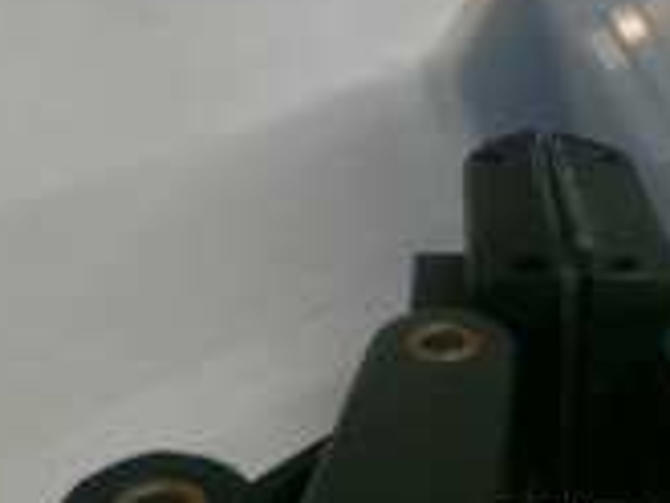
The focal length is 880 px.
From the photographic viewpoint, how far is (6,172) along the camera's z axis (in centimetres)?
13.5

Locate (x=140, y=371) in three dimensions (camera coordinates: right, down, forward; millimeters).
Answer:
(-27, 17, 132)

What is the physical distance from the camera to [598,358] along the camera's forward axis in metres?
0.081

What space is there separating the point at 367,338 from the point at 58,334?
0.144ft

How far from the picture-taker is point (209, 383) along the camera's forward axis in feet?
0.438

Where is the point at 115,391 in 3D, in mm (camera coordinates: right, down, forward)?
(-30, 20, 131)

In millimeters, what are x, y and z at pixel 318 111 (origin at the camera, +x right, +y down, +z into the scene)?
(-2, -23, 147)

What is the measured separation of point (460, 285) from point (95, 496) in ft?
0.140

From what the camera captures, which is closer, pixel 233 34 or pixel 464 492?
pixel 464 492

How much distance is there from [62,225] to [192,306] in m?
0.022

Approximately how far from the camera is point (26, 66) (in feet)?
0.461

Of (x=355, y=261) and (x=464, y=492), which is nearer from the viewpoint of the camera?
(x=464, y=492)

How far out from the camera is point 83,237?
0.444 ft

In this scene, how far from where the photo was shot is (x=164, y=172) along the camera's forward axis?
0.140 m

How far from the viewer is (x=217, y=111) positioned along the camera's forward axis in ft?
0.475

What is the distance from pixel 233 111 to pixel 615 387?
8.4cm

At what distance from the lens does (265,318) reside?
138mm

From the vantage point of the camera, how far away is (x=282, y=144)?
0.145 meters

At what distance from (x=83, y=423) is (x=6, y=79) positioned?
0.172 ft

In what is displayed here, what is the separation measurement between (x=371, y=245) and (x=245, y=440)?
0.035 meters

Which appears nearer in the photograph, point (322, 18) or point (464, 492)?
point (464, 492)
